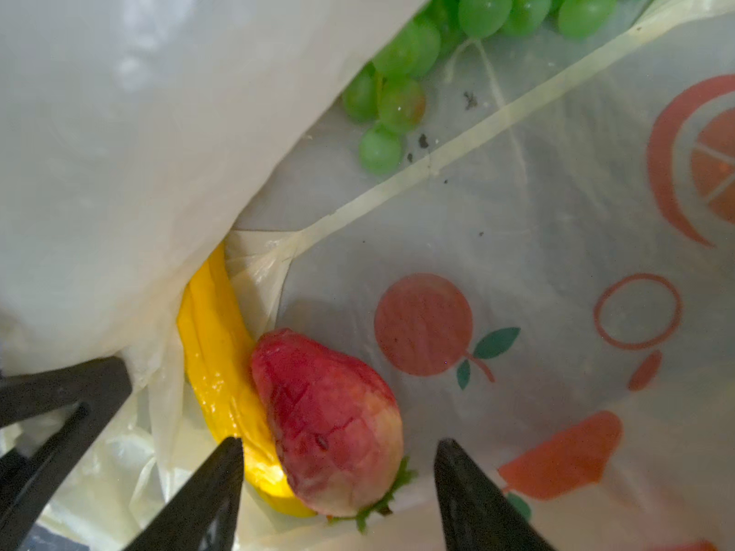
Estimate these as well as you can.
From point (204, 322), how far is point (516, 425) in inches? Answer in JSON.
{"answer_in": 5.6}
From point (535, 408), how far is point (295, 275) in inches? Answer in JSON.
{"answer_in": 4.9}
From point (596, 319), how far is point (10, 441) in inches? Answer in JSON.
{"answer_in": 8.7}
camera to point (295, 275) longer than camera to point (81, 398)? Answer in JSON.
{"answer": true}
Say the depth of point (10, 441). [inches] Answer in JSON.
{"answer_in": 3.4}
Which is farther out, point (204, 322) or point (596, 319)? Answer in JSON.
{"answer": "point (596, 319)"}
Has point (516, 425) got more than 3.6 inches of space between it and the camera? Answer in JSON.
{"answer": true}
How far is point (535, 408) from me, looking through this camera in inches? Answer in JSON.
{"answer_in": 5.8}
